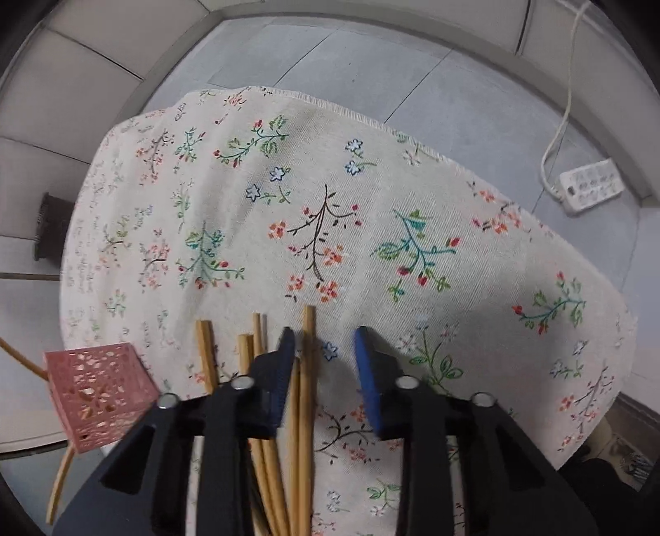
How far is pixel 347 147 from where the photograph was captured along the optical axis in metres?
0.129

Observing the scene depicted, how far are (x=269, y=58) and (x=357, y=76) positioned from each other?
0.290 metres

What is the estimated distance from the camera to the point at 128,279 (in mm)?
192

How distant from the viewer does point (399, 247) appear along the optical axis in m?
0.118

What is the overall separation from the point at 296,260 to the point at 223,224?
0.185 ft

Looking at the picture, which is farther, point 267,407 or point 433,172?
point 433,172

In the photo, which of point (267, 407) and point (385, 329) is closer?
point (267, 407)

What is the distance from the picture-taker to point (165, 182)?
0.588ft

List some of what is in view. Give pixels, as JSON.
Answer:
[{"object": "basket", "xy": [97, 391]}, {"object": "white power strip", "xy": [589, 186]}]

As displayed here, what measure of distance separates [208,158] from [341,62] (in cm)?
48.8

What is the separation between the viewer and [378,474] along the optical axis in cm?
11.5

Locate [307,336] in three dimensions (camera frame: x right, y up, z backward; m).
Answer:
(-0.009, -0.033, -0.130)

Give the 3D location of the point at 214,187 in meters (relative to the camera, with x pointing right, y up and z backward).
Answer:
(-0.074, 0.057, -0.151)

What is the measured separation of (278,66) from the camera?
476 mm

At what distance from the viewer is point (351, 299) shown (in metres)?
0.125

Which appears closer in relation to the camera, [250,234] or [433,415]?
[433,415]

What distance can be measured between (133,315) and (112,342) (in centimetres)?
7.2

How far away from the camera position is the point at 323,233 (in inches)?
5.17
